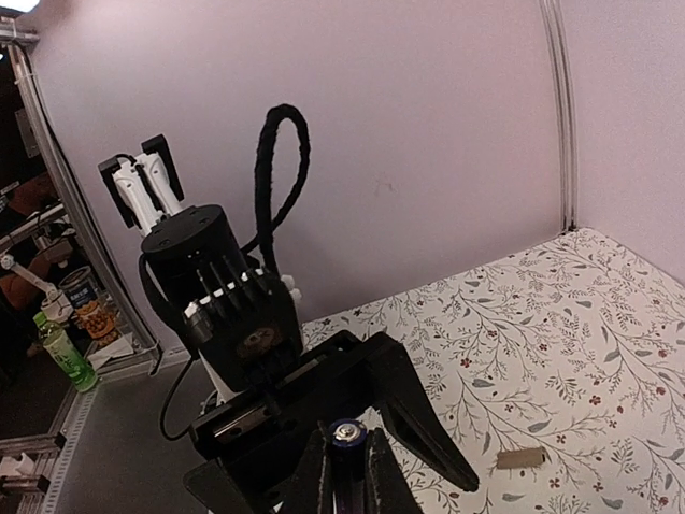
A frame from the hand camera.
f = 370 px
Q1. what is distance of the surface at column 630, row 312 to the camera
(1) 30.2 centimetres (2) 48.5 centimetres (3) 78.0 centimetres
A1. 2

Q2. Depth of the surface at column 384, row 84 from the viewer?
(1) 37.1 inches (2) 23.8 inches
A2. 2

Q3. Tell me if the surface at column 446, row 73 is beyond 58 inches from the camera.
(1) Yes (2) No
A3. 2

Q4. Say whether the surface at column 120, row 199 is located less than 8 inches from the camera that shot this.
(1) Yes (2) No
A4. 2

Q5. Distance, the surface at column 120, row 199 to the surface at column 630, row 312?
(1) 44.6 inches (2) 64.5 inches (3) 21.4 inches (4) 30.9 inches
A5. 4

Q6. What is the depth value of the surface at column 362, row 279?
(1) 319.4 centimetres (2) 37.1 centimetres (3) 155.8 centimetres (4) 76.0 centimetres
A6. 4

